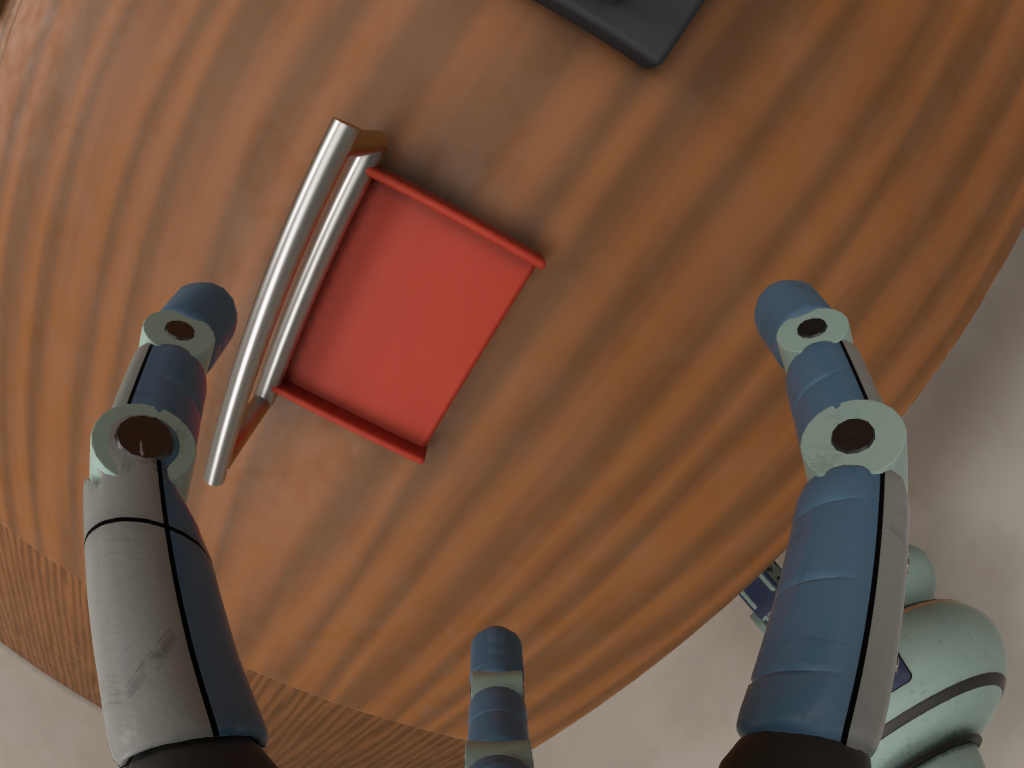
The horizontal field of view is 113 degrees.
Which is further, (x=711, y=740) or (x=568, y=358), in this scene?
(x=711, y=740)

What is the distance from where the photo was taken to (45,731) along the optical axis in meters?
1.761

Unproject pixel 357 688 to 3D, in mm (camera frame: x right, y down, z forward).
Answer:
(-185, 365, 530)

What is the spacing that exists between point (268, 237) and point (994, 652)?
0.866 meters

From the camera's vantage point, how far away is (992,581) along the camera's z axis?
0.738 metres

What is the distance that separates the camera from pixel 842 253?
1.023 ft

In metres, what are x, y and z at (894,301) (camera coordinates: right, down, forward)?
(0.302, -0.065, 0.328)

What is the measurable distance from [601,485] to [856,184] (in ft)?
0.974

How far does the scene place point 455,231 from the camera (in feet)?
0.971

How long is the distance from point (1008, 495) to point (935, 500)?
21.3 centimetres

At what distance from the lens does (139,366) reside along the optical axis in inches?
2.99

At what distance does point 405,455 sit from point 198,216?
0.218 meters

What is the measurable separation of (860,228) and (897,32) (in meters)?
0.155

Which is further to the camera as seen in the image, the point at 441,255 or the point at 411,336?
the point at 411,336

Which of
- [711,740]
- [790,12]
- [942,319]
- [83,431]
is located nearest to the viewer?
[790,12]

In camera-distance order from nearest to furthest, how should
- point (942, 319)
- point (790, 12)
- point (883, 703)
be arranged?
point (883, 703), point (790, 12), point (942, 319)

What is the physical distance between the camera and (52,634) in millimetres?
1786

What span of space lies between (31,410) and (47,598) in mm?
2409

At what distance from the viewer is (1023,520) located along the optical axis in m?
0.724

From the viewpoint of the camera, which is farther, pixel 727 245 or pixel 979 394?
pixel 979 394

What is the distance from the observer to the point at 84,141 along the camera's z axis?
0.254m

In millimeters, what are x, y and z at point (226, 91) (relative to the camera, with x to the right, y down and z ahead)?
(-178, -183, 254)

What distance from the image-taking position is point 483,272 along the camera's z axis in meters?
0.308
